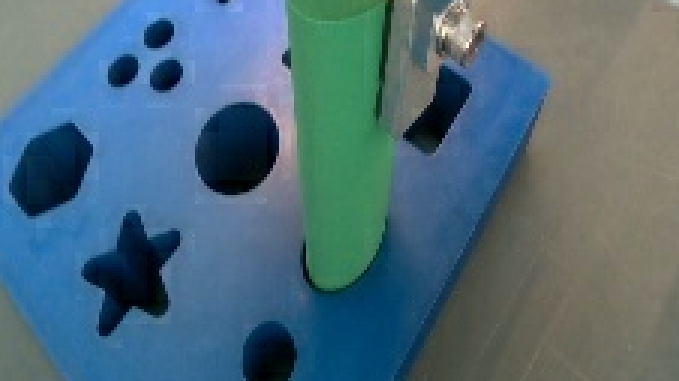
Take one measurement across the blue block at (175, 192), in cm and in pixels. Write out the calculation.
Real size ≈ 23.5 cm
Edge pixels: (22, 99), (419, 341)
Apparent size = √((419 − 22)² + (341 − 99)²) = 465 px
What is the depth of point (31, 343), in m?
0.255
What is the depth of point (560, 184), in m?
0.277
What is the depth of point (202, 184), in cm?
23.3
